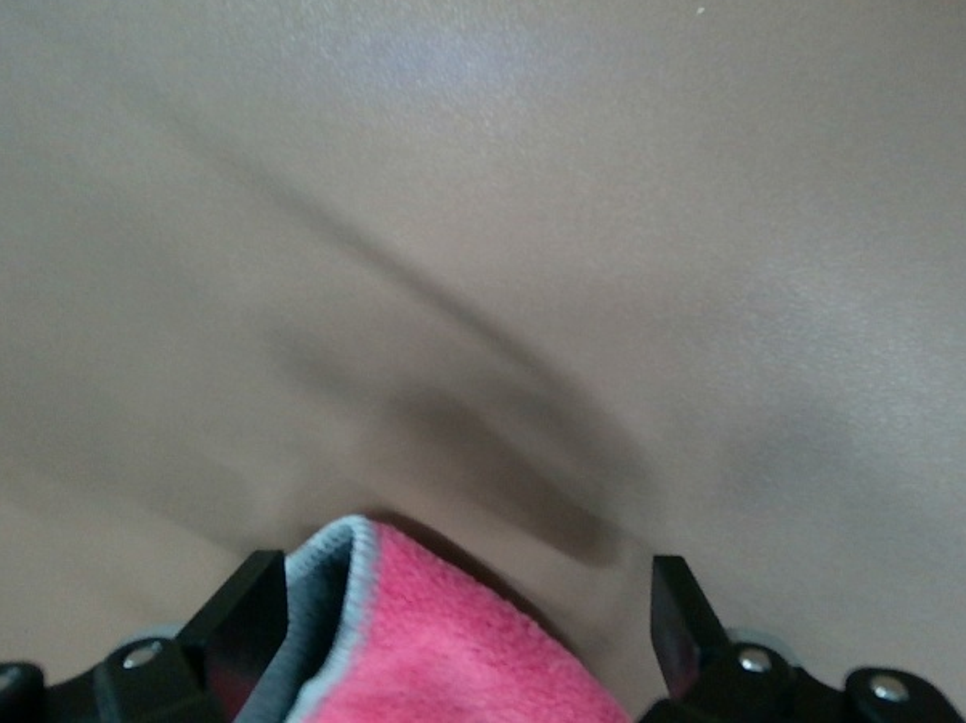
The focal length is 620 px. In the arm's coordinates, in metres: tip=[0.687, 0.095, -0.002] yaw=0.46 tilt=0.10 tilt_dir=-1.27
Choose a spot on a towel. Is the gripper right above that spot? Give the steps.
Towel: at (400, 638)
Where the gripper would land: (475, 566)
Offset right in the picture: about -0.016 m
Offset up in the picture: about -0.002 m
Picture right, in the arm's axes = (cos(yaw), sin(yaw)) = (cos(0.46), sin(0.46)) = (0.896, 0.444)
Picture up, in the arm's axes = (-sin(yaw), cos(yaw)) = (-0.444, 0.896)
Move = offset right * picture right + offset up * picture up = -0.016 * (0.896, 0.444) + (-0.002) * (-0.444, 0.896) = (-0.013, -0.009) m
Goal = tip + move = (0.687, 0.095) + (-0.013, -0.009) = (0.674, 0.086) m
Distance to move = sqrt((-0.013)^2 + (-0.009)^2) = 0.016 m
Lined up (within 0.02 m)? 0.016 < 0.02, so yes
